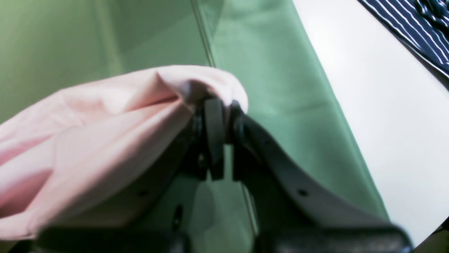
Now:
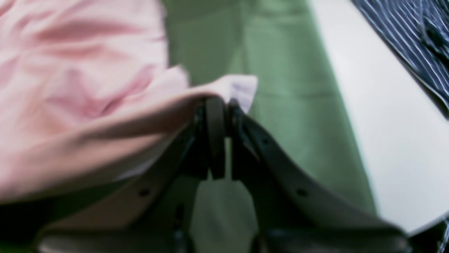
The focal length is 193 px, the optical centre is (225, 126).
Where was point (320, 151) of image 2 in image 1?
[322, 175]
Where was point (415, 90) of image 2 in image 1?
[420, 73]
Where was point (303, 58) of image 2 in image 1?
[286, 62]
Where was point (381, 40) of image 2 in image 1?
[374, 19]
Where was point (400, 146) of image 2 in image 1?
[412, 147]
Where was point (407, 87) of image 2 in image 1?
[411, 71]
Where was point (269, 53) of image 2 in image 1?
[244, 65]
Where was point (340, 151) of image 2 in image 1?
[344, 171]
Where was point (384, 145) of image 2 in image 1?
[394, 149]
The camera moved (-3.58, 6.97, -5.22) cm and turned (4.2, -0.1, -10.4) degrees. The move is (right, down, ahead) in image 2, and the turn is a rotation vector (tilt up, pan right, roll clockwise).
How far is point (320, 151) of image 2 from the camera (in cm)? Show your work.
In image 1: (322, 175)
Lens distortion: small
With the camera's turn undone = (322, 175) rotated by (-4.2, 0.1, 10.4) degrees = (313, 208)
Parallax in y = 208 - 151 = 57 px
Pixels from centre = 208 - 126 = 82 px
Depth = (focal length · move down - pixels from centre · move ahead) / parallax = (193 · 6.97 - 82 · (-5.22)) / 57 = (1345.21 - (-428.04)) / 57 = 1773.25 / 57 = 31.1 cm
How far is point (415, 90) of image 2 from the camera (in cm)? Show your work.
In image 1: (420, 73)
Lens distortion: small
With the camera's turn undone = (420, 73) rotated by (-4.2, 0.1, 10.4) degrees = (424, 123)
Parallax in y = 123 - 90 = 33 px
Pixels from centre = 123 - 126 = -3 px
Depth = (focal length · move down - pixels from centre · move ahead) / parallax = (193 · 6.97 - (-3) · (-5.22)) / 33 = (1345.21 - 15.66) / 33 = 1329.55 / 33 = 40.3 cm
